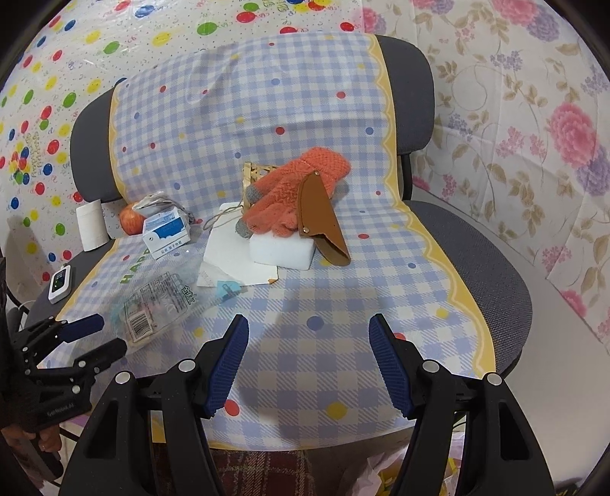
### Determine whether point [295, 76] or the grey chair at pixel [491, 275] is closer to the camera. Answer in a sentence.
That's the grey chair at pixel [491, 275].

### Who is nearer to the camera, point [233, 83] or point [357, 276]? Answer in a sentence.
Point [357, 276] sits closer.

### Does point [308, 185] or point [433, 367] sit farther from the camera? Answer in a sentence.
Point [308, 185] is further.

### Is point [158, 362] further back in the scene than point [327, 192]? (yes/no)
No.

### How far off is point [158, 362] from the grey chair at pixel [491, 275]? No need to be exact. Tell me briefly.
Looks like 0.38 m.

